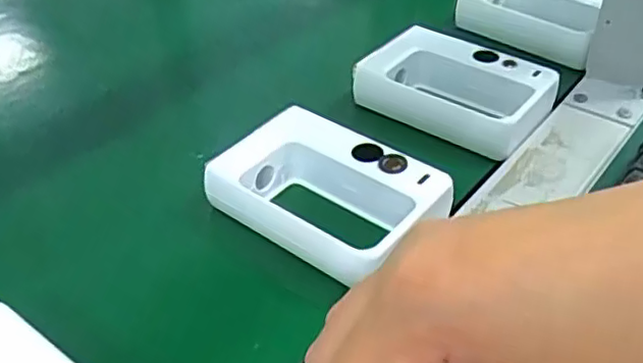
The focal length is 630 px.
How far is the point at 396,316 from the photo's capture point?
0.140m

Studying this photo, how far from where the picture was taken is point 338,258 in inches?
9.87

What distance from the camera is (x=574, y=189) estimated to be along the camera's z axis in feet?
0.989

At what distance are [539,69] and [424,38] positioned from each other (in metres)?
0.067

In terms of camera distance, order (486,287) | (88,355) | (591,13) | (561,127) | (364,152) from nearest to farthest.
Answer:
(486,287), (88,355), (364,152), (561,127), (591,13)

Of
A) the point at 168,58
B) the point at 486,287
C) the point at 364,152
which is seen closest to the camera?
the point at 486,287

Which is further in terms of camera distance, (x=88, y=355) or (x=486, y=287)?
(x=88, y=355)

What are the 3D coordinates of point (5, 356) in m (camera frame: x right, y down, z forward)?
(-0.104, 0.057, 0.210)

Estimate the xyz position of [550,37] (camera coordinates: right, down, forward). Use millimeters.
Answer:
(142, -89, 389)

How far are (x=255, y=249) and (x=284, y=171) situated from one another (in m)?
0.044

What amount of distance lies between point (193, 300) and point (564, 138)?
0.672ft

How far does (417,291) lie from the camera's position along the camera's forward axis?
13.9 cm

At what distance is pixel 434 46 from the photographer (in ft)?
1.176

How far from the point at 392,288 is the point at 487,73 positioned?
0.231 metres

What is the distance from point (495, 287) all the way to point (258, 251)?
15.7 cm

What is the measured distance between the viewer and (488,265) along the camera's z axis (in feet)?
0.452

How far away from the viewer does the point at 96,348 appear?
245 mm

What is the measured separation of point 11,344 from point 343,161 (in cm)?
14.9

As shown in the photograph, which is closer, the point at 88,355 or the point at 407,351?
the point at 407,351

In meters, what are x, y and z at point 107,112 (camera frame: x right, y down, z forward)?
(-0.205, -0.066, 0.612)

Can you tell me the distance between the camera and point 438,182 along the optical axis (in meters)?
0.275

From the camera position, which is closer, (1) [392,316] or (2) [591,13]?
(1) [392,316]

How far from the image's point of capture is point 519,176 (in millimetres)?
305
